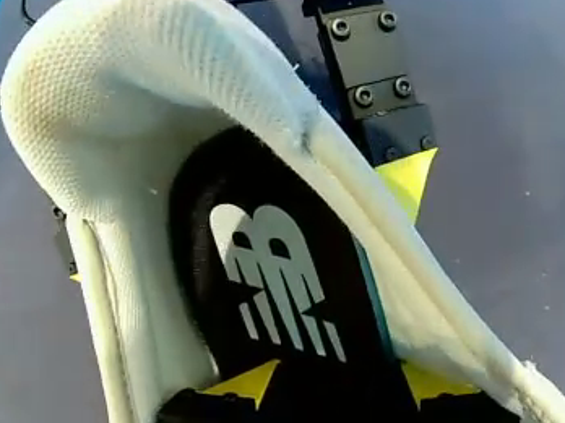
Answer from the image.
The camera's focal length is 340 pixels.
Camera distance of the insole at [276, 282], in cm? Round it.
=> 10 cm
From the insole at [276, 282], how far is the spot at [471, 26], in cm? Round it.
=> 18 cm
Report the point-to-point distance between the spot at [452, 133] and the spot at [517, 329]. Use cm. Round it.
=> 10 cm
